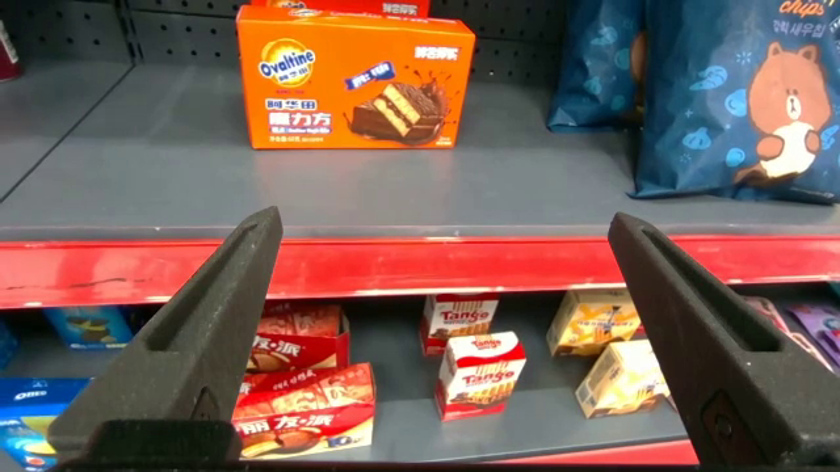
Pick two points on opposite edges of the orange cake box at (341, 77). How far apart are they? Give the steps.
True size ≈ 17.2 cm
Endpoints: (243, 77), (467, 77)
Apparent size = 467 − 243 = 224 px
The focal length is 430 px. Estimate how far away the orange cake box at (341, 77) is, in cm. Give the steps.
Distance = focal length × true size ÷ apparent size = 430 × 17.2 ÷ 224 = 33.0 cm
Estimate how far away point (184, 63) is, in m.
0.455
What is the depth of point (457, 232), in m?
0.303
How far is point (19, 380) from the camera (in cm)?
45.4
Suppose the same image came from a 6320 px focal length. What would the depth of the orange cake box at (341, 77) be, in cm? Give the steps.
Distance = focal length × true size ÷ apparent size = 6320 × 17.2 ÷ 224 = 485.3 cm
